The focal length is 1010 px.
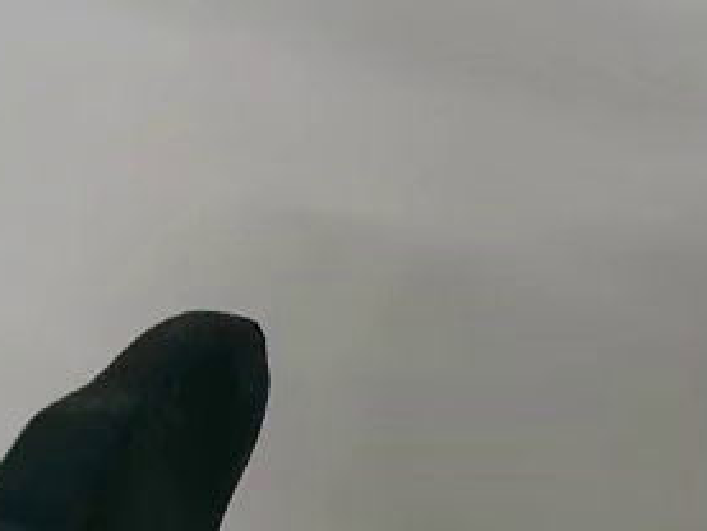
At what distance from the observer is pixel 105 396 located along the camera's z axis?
8.0 cm

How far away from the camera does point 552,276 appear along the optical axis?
14.5 cm

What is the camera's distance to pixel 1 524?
0.07 metres

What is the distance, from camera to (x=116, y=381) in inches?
3.31

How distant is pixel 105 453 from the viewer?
0.07 meters

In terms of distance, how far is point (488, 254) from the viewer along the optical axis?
148mm

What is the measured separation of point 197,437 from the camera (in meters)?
0.09
